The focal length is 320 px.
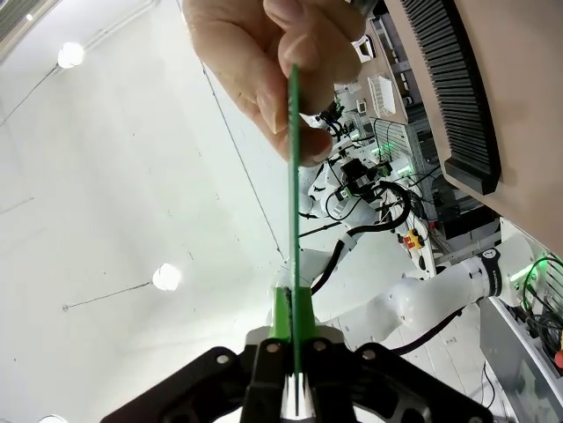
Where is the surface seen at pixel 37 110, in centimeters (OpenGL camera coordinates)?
(-394.6, 171.5, -377.4)

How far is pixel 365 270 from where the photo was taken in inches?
180.99

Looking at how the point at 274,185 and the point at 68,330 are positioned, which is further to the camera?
the point at 274,185

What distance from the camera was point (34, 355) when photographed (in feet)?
9.727

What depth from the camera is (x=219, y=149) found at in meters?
4.808

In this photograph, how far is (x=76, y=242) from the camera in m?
4.331

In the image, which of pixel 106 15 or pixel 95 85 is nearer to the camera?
pixel 106 15

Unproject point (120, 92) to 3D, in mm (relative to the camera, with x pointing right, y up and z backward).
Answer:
(-2569, 1985, -4287)

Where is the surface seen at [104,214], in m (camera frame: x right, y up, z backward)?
(-3.155, 0.052, -4.972)

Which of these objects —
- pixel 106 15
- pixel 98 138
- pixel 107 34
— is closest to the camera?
pixel 106 15

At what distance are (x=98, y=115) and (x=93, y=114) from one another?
10.4 cm

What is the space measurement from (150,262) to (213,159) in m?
2.339

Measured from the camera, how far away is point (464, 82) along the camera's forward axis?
446 millimetres

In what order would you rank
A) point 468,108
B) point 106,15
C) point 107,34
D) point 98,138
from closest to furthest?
point 468,108 < point 106,15 < point 107,34 < point 98,138

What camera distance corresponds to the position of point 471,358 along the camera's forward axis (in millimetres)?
2310

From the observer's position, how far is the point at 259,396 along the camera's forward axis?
0.083 metres

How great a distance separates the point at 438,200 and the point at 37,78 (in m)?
5.792

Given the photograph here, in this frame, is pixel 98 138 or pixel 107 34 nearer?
pixel 107 34

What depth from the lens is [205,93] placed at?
174.25 inches

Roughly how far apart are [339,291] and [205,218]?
252.9 centimetres

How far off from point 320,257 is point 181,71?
4370 millimetres

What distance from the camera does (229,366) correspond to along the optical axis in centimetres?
9.6

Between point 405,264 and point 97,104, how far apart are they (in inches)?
213.44
